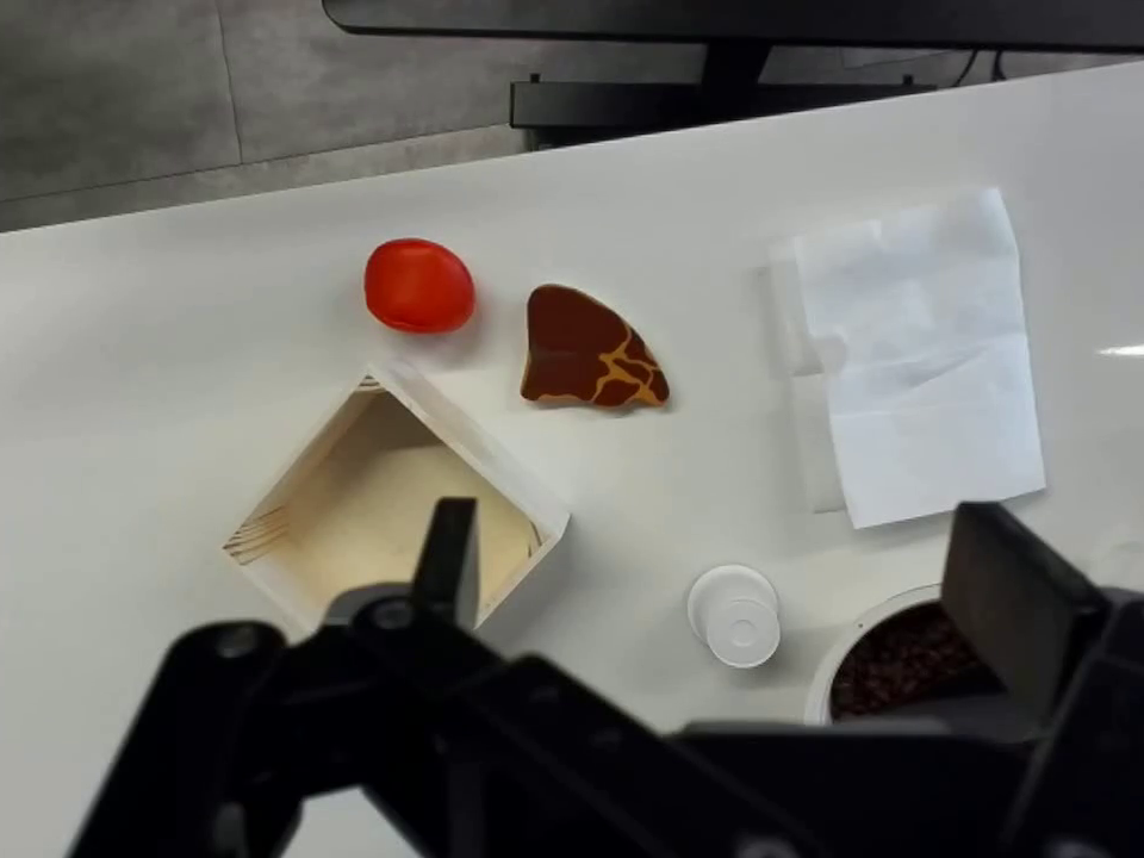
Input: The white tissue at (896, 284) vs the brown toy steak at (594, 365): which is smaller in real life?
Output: the brown toy steak
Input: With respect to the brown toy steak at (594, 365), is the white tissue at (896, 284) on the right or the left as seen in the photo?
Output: right
